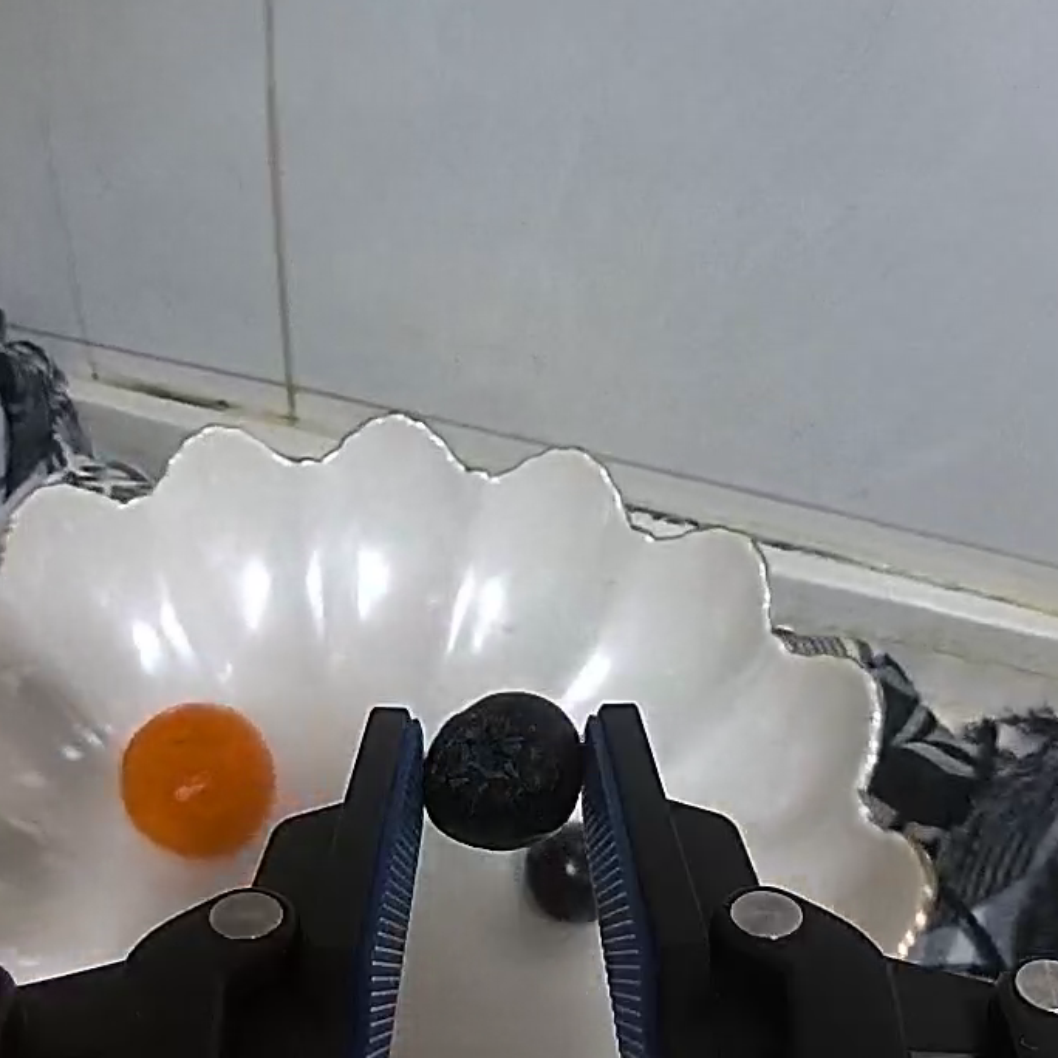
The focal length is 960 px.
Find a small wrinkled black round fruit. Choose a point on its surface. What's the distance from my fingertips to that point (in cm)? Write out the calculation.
Where the fingertips would meet: pixel (510, 738), depth: about 12.9 cm
Small wrinkled black round fruit: pixel (508, 755), depth: about 11.8 cm
Ahead = object depth - fingertip depth = 11.8 - 12.9 = -1.1 cm
Right of the fingertips: about 0.0 cm
Down from the fingertips: about -0.1 cm
Distance = sqrt(ahead^2 + right^2 + down^2) = sqrt((-1.1)^2 + 0.0^2 + (-0.1)^2) = 1.1 cm
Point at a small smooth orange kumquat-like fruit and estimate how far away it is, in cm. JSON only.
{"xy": [198, 763], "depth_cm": 24.2}
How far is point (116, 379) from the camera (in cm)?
39.1
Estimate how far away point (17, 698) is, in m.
0.258
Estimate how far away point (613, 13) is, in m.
0.245
